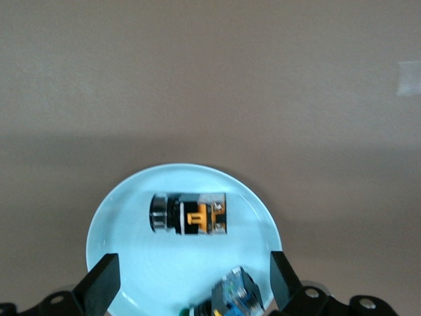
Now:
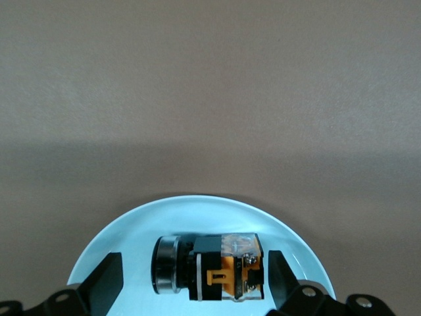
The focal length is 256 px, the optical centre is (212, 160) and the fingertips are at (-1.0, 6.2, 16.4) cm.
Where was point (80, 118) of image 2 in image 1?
[95, 108]
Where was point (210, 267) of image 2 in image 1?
[190, 211]
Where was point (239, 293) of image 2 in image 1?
[209, 229]
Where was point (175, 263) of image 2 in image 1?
[166, 210]
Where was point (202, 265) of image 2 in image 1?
[184, 210]
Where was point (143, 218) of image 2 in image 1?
[142, 182]
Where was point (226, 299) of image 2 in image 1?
[201, 233]
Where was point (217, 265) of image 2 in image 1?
[194, 210]
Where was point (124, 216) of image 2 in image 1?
[129, 179]
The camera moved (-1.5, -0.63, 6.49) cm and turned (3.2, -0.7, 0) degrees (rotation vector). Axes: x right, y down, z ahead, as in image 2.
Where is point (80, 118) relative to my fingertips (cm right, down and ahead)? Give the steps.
In image 1: (95, 108)
Lens distortion: small
Without the rotation = (95, 108) rotated by (-3.2, 0.7, 0) degrees = (100, 123)
Shift in x = 100 − 80 = 20 px
Pixels from centre = 100 − 212 = -112 px
Depth = (focal length × move right − pixels from centre × move ahead) / shift = (256 × (-1.5) − (-112) × 6.49) / 20 = (-384 − (-726.88)) / 20 = 342.88 / 20 = 17.1 cm
Right of the camera = (x − centre x) × depth / focal length = (80 − 212) × 17.1 / 256 = -8.8 cm
Down from the camera = (y − centre y) × depth / focal length = (118 − 160) × 17.1 / 256 = -2.8 cm
Offset = (right, down, depth) − fingertips = (-8.8, -2.8, 17.1) − (-1.0, 6.2, 16.4) = (-7.8, -9.0, 0.7) cm
Between the fingers? no
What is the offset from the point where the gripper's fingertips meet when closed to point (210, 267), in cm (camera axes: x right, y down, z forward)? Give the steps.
In image 1: (190, 211)
Lens distortion: small
Without the rotation = (190, 211) rotated by (-3.2, 0.7, 0) degrees = (193, 226)
Shift in y = 226 − 267 = -41 px
Pixels from centre = 226 − 160 = 66 px
Depth = (focal length × move down − pixels from centre × move ahead) / shift = (256 × (-0.63) − 66 × 6.49) / (-41) = (-161.28 − 428.34) / (-41) = -589.62 / (-41) = 14.4 cm
Right of the camera = (x − centre x) × depth / focal length = (210 − 212) × 14.4 / 256 = -0.1 cm
Down from the camera = (y − centre y) × depth / focal length = (267 − 160) × 14.4 / 256 = 6.0 cm
Offset = (right, down, depth) − fingertips = (-0.1, 6.0, 14.4) − (-1.0, 6.2, 16.4) = (0.9, -0.2, -2.0) cm
Between the fingers? yes
